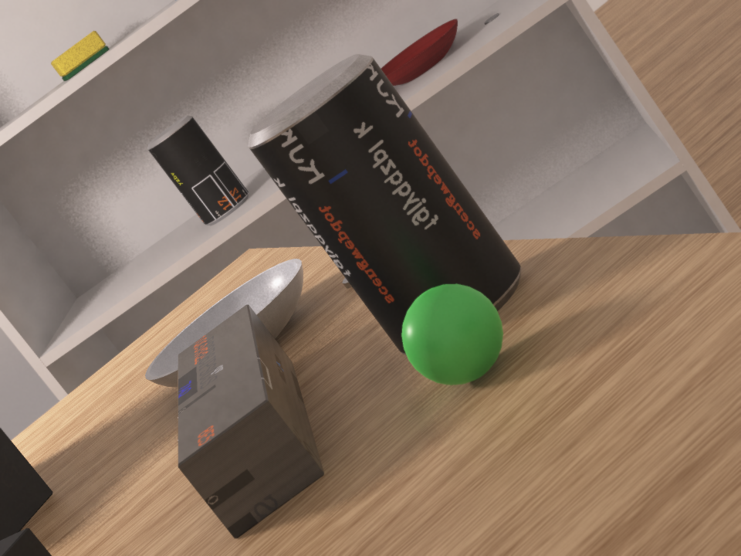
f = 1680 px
d_depth(point x=31, y=470, the can at pixel x=380, y=194)	25.9 centimetres
the box at pixel x=243, y=423 depth estimate	67.5 centimetres
distance camera to the ball at pixel x=452, y=334	64.4 centimetres
lens-to-point x=406, y=120 distance	71.5 centimetres
depth to point x=334, y=155	69.9 centimetres
